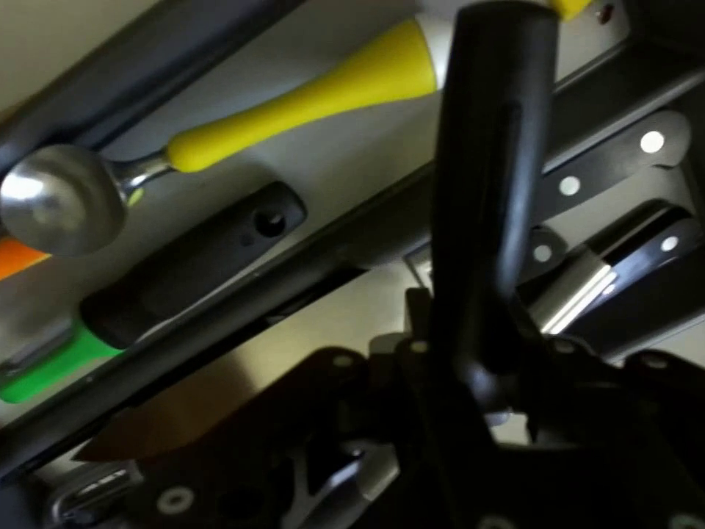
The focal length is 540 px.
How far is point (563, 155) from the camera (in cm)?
21.8
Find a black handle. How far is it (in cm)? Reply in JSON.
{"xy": [217, 248], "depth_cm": 23.4}
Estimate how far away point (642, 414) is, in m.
0.096
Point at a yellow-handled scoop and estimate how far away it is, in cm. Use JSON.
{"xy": [67, 189], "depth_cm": 20.2}
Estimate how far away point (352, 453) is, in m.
0.123
